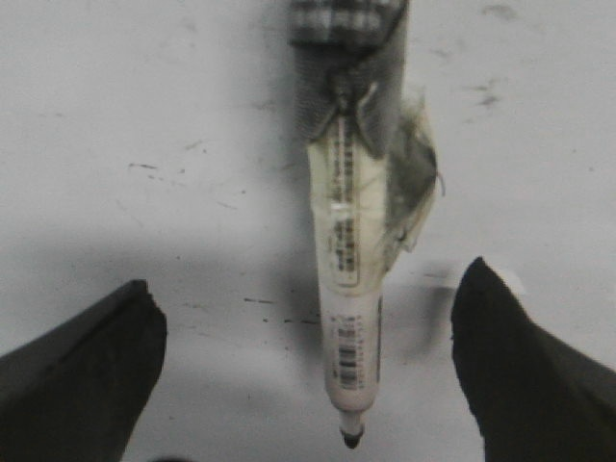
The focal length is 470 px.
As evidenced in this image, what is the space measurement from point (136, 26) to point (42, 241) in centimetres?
7.1

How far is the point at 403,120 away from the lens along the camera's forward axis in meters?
0.10

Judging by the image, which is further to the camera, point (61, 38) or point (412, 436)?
point (412, 436)

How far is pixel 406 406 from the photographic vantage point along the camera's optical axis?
0.15 meters

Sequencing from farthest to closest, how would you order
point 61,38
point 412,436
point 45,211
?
point 412,436 > point 45,211 > point 61,38

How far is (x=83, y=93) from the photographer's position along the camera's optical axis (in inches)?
4.65

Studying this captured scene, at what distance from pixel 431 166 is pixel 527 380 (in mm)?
48

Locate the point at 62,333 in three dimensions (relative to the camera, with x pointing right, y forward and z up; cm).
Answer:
(-4.4, 8.5, -2.2)

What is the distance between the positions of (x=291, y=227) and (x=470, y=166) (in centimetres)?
4.9

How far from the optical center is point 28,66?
0.12m

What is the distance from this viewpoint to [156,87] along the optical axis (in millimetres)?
115

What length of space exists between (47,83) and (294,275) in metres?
0.08

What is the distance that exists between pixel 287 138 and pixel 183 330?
7.3 centimetres

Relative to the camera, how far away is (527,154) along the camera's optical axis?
11.2cm

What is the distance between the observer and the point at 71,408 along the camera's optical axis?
3.07 inches

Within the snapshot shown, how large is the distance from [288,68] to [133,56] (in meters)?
0.04

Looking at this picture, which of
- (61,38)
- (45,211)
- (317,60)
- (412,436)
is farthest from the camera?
(412,436)

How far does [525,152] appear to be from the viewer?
0.11 m

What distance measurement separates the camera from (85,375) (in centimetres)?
8.1

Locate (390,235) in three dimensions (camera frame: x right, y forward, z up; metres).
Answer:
(0.018, 0.102, -0.006)

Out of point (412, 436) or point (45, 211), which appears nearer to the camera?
point (45, 211)

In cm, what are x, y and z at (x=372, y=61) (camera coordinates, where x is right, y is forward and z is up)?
(1.1, 7.9, 2.5)

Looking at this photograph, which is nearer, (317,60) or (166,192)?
(317,60)
